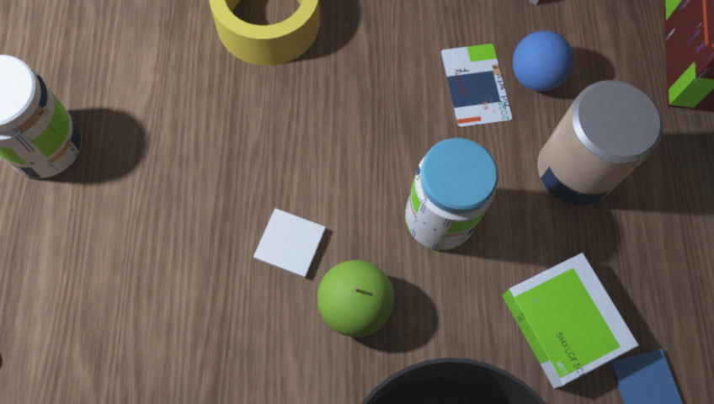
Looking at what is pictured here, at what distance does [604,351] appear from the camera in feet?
1.918

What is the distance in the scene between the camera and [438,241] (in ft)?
2.001

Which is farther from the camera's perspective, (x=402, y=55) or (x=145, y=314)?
(x=402, y=55)

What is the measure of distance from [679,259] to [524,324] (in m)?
0.165

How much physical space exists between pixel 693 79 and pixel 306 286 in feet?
1.310

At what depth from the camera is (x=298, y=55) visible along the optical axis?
701 mm

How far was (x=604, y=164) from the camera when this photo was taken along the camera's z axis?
567 millimetres

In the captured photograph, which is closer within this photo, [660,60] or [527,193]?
[527,193]

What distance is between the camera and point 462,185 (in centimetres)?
54.1

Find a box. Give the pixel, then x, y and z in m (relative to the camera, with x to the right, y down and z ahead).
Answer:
[569, 321], at (0.178, 0.100, 0.592)

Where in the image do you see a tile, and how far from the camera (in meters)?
(290, 243), 0.628 meters

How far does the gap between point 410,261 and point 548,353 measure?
0.464ft

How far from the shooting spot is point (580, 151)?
573mm

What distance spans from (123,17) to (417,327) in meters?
0.423

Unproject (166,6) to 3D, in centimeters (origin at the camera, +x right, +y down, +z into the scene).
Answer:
(-19.3, -19.9, 71.7)

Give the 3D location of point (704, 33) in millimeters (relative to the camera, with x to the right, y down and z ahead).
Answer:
(312, -152, 636)

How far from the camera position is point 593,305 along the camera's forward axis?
598 millimetres

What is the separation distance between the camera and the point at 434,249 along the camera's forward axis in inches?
25.20

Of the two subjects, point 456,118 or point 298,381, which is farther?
point 456,118
